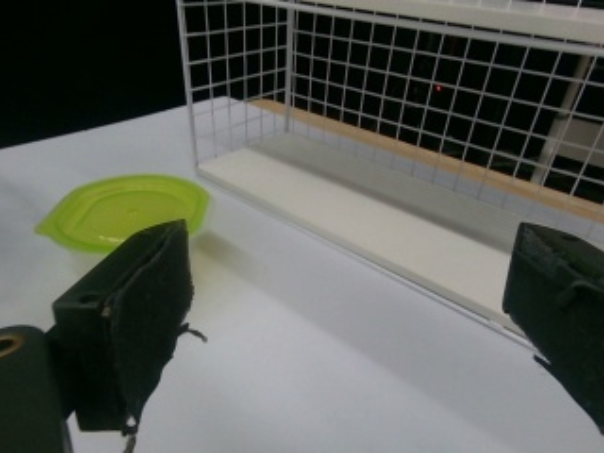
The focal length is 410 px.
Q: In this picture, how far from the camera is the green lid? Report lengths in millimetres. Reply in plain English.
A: The distance between the lens and the green lid is 296mm.
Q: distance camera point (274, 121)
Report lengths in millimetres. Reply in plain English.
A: Point (274, 121) lies at roughly 589mm from the camera.
